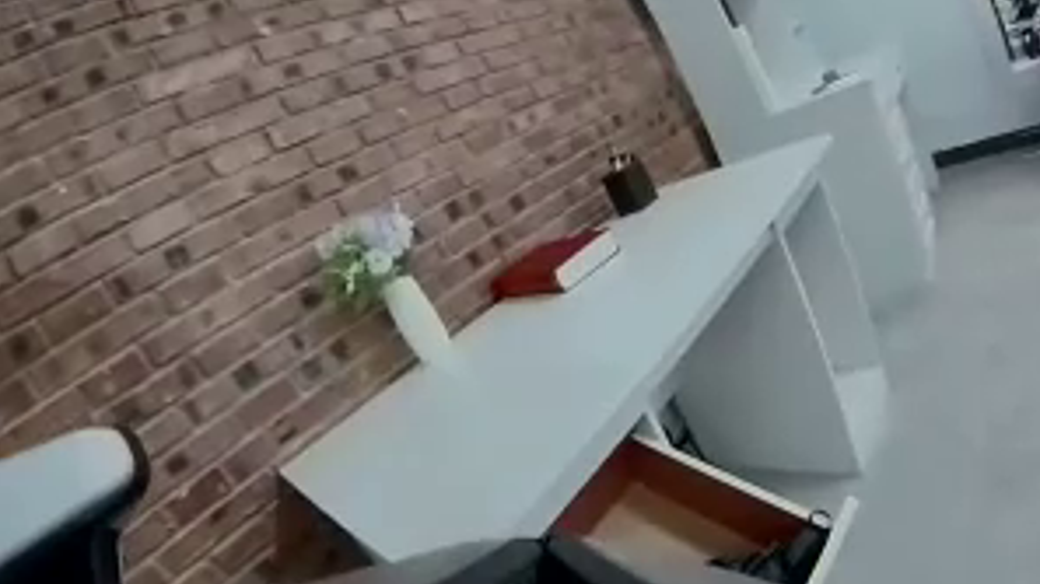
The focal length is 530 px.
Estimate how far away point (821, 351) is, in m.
1.041
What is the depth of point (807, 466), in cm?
122.1
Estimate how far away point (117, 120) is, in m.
0.734
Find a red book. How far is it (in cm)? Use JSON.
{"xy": [562, 264], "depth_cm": 100.8}
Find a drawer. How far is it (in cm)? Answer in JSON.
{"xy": [656, 501], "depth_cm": 70.0}
